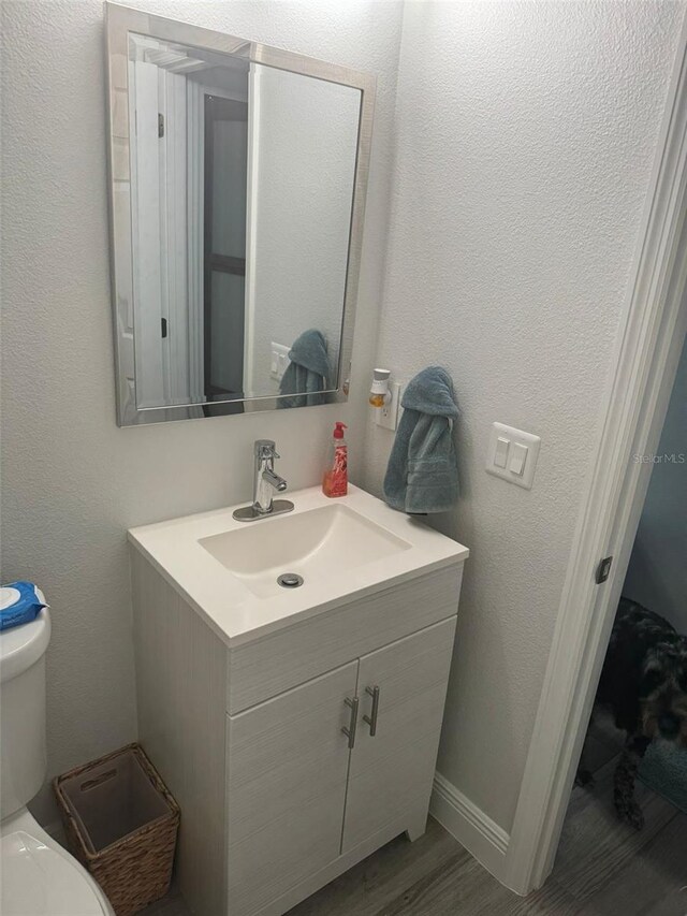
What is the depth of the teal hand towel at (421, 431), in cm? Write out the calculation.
Edges: (428, 366), (427, 515)
Real size ≈ 34.1 cm
Size in pixels = √((428 − 427)² + (515 − 366)²) = 149 px
Focal length ≈ 650 px
Distance from the camera = focal length × real size ÷ size in pixels = 650 × 34.1 ÷ 149 = 148.8 cm
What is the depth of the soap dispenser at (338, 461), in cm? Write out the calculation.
Edges: (336, 422), (335, 498)
Real size ≈ 19.4 cm
Size in pixels = √((336 − 335)² + (498 − 422)²) = 76 px
Distance from the camera = focal length × real size ÷ size in pixels = 650 × 19.4 ÷ 76 = 165.9 cm
